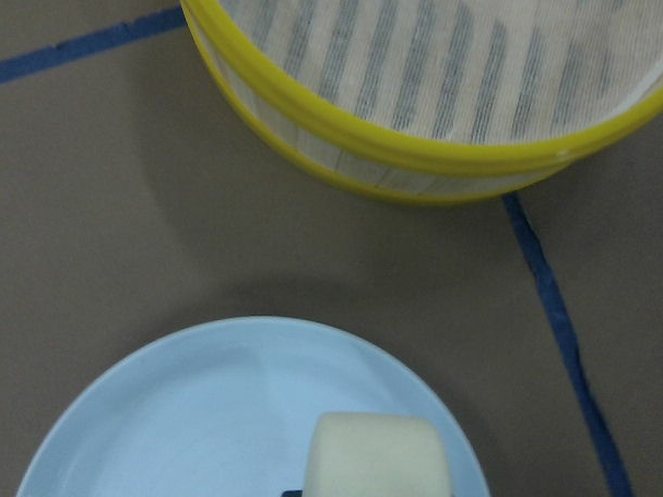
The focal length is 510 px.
Give me the depth of the point at column 624, row 410. (in mm)

Close to 225 mm.

What distance is there between the point at column 331, row 69 and the point at column 624, row 410, in mm?

The distance is about 194 mm.

Between the point at column 103, row 201 and the point at column 525, row 379, how far is it, in mm?

Estimated: 198 mm.

How far from the camera would you say the point at column 331, row 69 is, in mm?

That's 196 mm.

distance camera the point at column 103, row 201
(in mm)

Estimated at 215 mm.

If I'm looking through this camera, how far away is the point at column 255, row 153, in mm?

Estimated at 221 mm.

Work out how far the point at column 655, row 315 is from the camera's viewpoint. (in mm)

Somewhere near 230 mm.

In this picture, how far from the camera is the point at column 525, row 379, in mm?

The depth is 222 mm.

